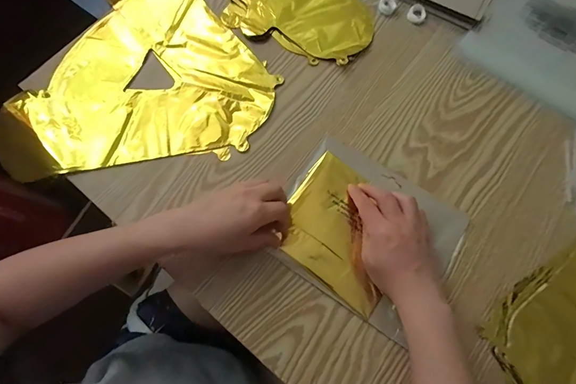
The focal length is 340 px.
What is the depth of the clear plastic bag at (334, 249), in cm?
38.5
